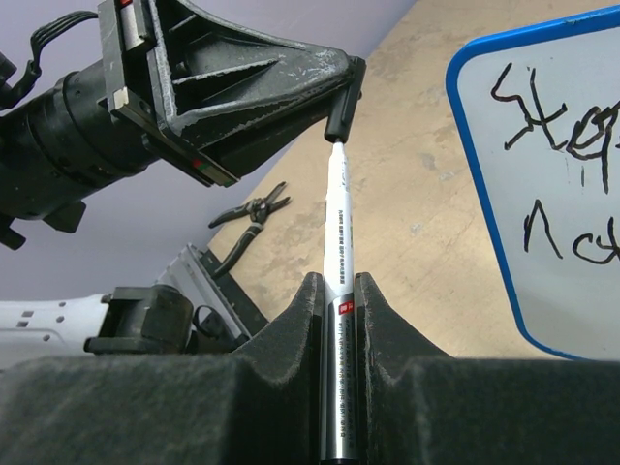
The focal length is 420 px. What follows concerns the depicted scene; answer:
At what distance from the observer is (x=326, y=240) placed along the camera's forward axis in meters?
0.149

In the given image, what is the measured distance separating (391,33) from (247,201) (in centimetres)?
37.8

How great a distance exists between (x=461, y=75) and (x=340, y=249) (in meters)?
0.102

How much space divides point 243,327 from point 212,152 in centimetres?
34.8

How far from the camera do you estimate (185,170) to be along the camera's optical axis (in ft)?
0.710

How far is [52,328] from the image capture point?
0.381m

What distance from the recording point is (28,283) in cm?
62.9

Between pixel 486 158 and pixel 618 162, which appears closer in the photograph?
pixel 618 162

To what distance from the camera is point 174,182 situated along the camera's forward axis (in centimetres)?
66.5

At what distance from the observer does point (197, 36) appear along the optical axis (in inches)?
8.56

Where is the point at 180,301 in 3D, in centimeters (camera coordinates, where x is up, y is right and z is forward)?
(-6.6, -12.3, 41.2)

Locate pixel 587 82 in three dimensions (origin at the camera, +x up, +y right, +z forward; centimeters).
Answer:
(5.6, 10.3, 14.8)

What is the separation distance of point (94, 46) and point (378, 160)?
15.27 inches

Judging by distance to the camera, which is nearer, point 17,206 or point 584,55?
point 584,55

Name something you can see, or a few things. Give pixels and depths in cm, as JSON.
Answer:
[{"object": "marker", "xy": [337, 233], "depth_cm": 14.9}, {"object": "black cap", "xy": [343, 97], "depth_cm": 18.5}]

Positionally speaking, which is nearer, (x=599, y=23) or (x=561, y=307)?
(x=599, y=23)

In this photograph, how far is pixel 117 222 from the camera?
2.134 feet

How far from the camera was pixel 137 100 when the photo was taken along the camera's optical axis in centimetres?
18.3
